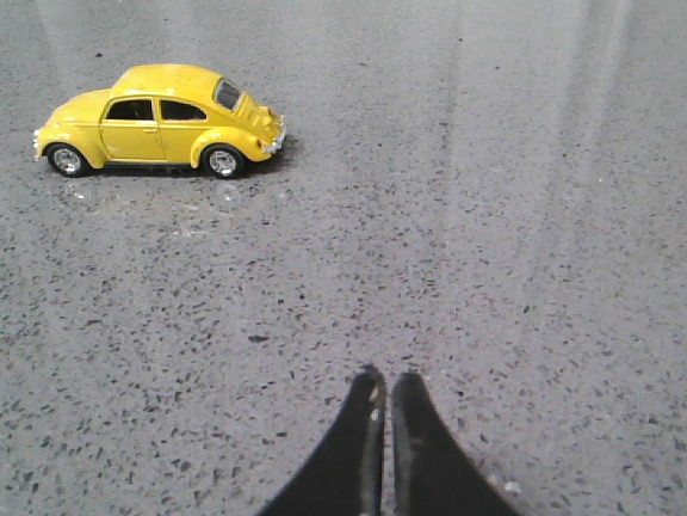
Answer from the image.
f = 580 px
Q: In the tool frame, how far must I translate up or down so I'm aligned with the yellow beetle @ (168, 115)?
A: Up 0.038 m
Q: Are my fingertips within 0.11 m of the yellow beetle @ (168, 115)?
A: Nope
